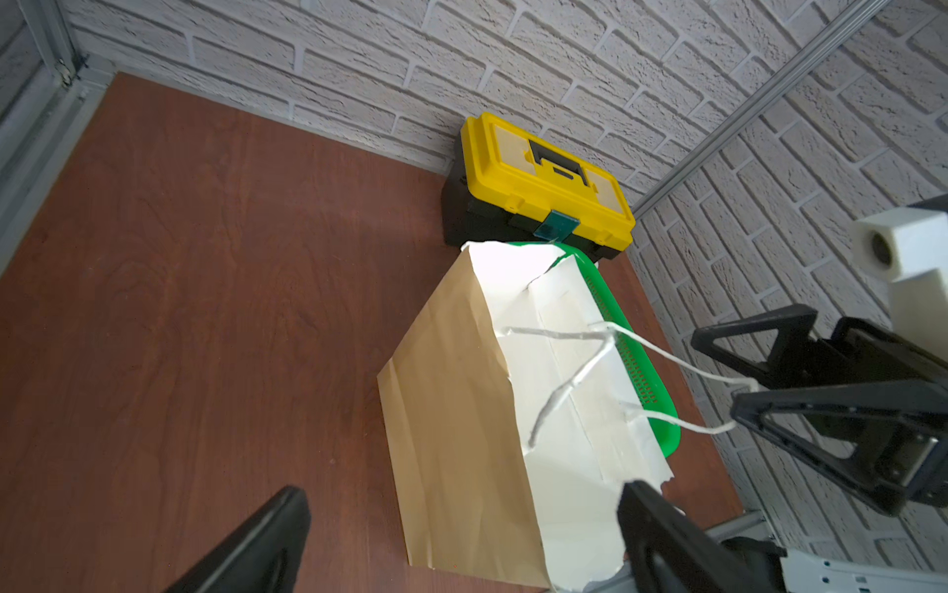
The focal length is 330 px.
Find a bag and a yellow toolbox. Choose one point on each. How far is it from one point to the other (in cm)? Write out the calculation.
Bag: pixel (508, 515), depth ≈ 21.3 cm
Yellow toolbox: pixel (521, 192), depth ≈ 54.0 cm
Offset across the image ≈ 30.1 cm
Depth offset = 54.0 − 21.3 = 32.7 cm
Distance = √(offset across the image² + depth offset²) = √(30.1² + 32.7²) = 44.4 cm
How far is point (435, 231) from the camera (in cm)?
62.3
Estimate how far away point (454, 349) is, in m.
0.274
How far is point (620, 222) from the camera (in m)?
0.624
